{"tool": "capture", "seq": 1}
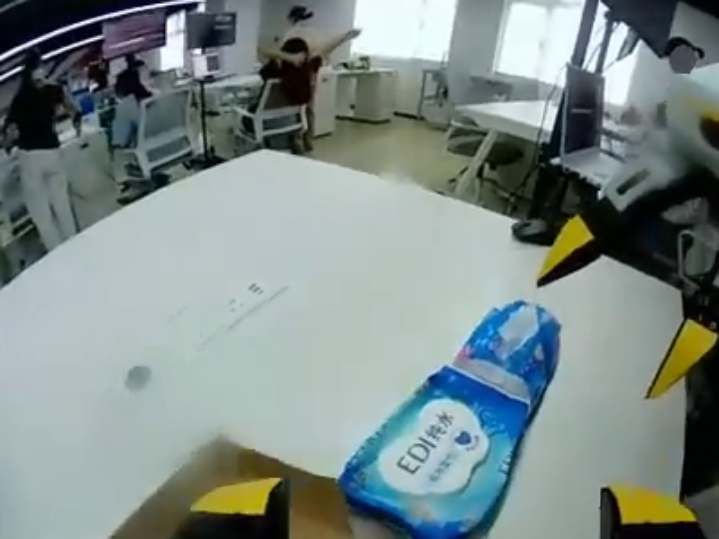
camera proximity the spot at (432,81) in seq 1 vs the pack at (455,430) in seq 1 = pack at (455,430) in seq 1
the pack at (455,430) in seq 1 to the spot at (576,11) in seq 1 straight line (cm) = 447.9
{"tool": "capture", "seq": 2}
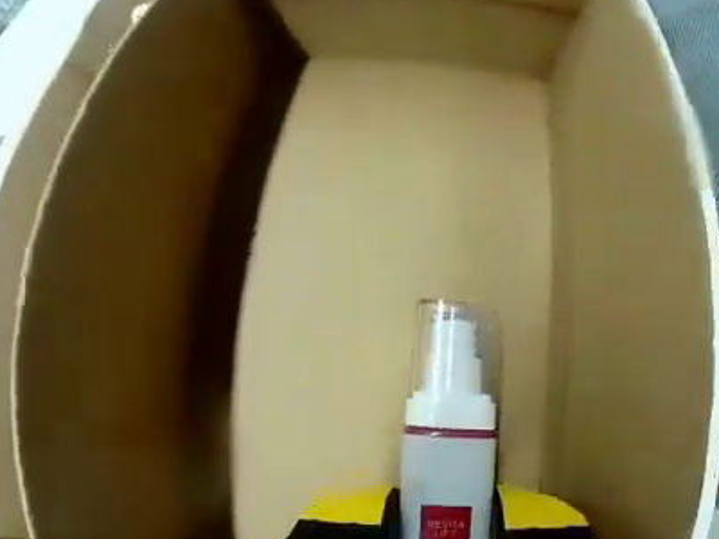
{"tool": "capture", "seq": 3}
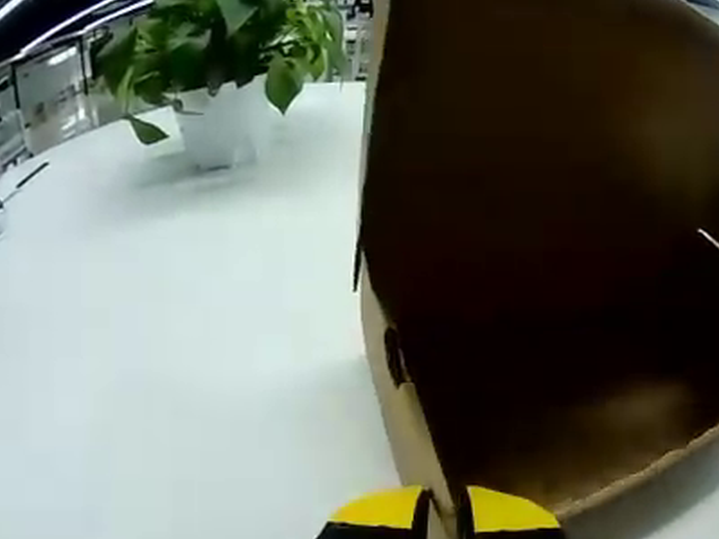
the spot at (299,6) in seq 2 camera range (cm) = 14.5
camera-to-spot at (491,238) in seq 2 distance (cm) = 14.8
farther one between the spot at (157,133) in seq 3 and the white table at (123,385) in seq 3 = spot at (157,133) in seq 3
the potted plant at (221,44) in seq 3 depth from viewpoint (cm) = 36.5
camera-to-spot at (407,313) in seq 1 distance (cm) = 49.2
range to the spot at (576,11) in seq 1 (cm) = 290.0
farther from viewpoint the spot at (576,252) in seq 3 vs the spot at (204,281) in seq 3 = spot at (204,281) in seq 3
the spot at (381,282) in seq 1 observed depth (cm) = 55.1
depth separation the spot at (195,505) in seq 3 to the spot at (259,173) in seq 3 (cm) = 32.3
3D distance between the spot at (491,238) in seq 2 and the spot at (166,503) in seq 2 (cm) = 16.7
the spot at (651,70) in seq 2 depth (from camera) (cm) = 7.0
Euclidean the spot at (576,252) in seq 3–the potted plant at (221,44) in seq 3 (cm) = 42.4
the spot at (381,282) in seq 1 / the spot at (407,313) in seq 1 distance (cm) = 7.6
